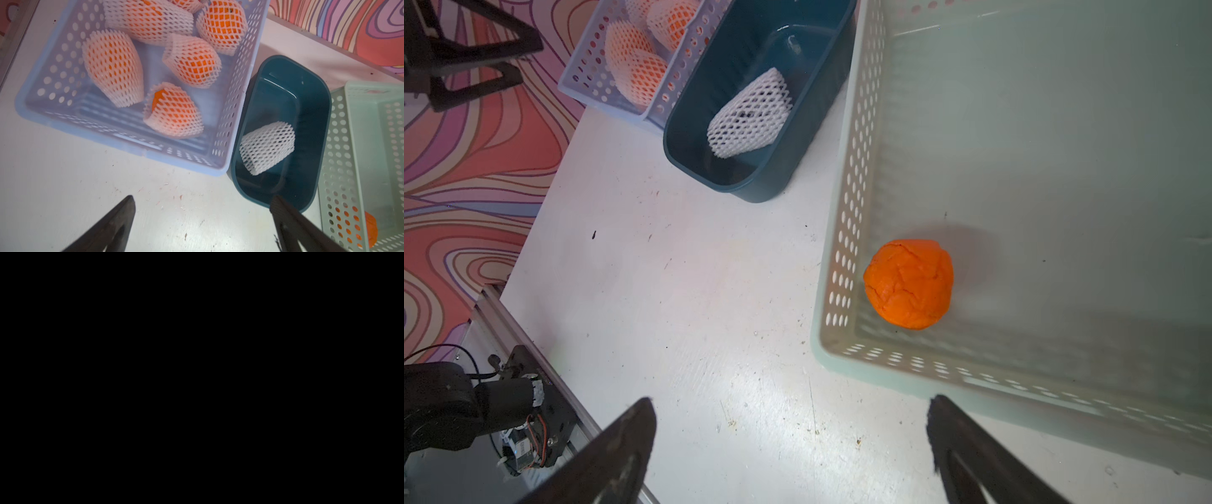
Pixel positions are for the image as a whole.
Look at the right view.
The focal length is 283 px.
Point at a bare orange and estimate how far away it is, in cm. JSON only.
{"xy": [908, 285], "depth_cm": 20.1}
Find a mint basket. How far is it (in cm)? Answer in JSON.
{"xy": [845, 245], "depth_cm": 23.4}
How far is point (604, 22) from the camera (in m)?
0.459
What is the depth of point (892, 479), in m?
0.230
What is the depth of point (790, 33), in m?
0.375
